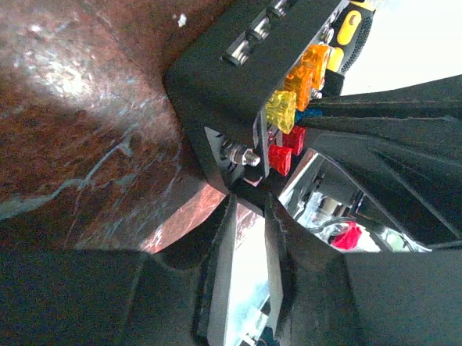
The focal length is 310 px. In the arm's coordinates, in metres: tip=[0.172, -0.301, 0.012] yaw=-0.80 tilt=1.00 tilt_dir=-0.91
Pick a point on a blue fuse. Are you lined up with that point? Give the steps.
Blue fuse: at (316, 112)
Going straight down, the gripper lands at: (238, 196)
Offset right in the image: about 0.042 m
Offset up in the image: about 0.030 m
Image right, in the arm's axes = (cos(yaw), sin(yaw)) = (cos(-0.80), sin(-0.80)) = (0.697, -0.717)
Image up, in the arm's axes = (-sin(yaw), cos(yaw)) = (0.717, 0.697)
Move = offset right * image right + offset up * image up = 0.042 * (0.697, -0.717) + 0.030 * (0.717, 0.697) = (0.051, -0.009) m
Goal = tip + move = (0.172, -0.301) + (0.051, -0.009) = (0.223, -0.310) m
Distance to move = sqrt(0.051^2 + (-0.009)^2) = 0.052 m
Lined up (within 0.02 m)? 0.052 >= 0.02, so no
